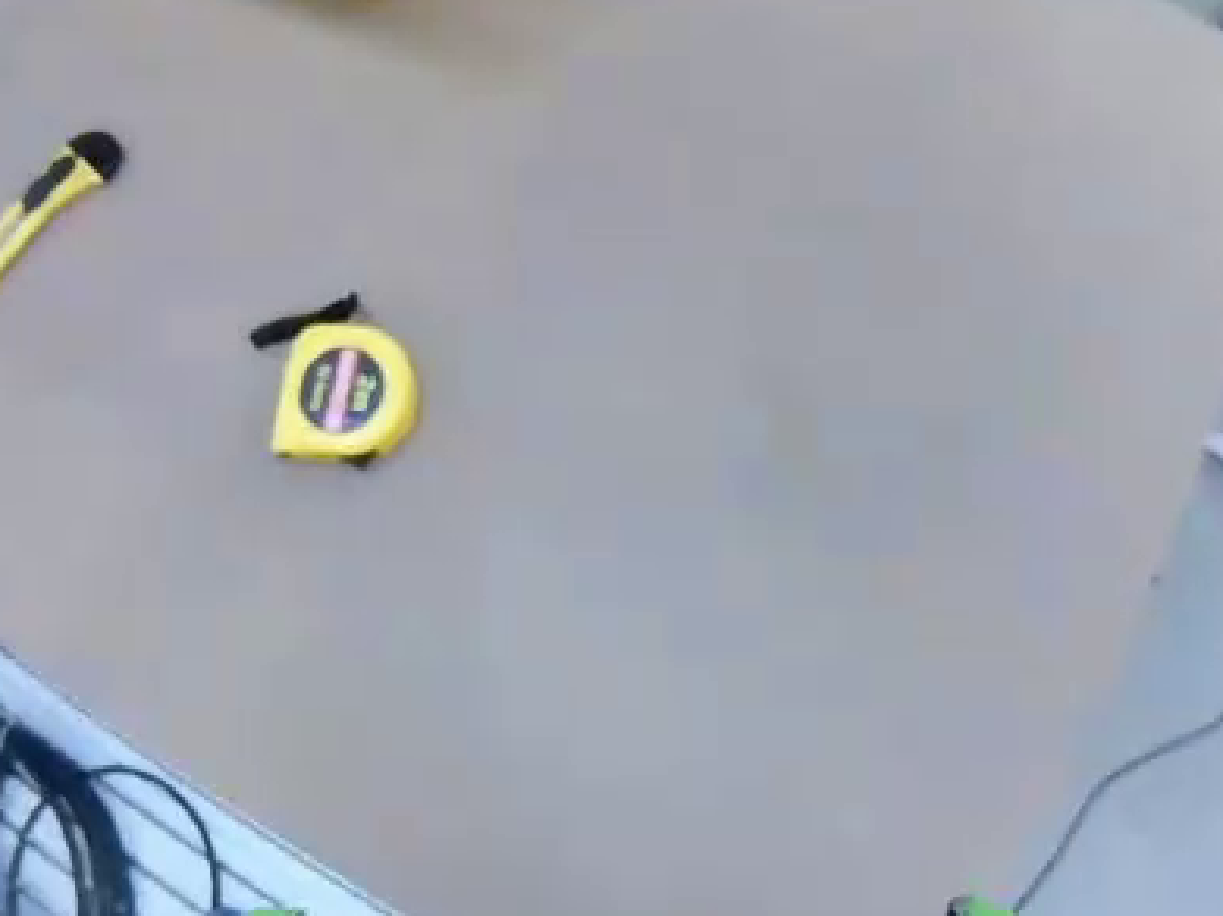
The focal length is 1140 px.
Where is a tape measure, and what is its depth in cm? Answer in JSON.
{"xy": [349, 399], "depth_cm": 47.4}
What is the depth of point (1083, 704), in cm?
46.5
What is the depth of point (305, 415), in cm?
47.4
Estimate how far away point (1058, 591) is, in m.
0.47
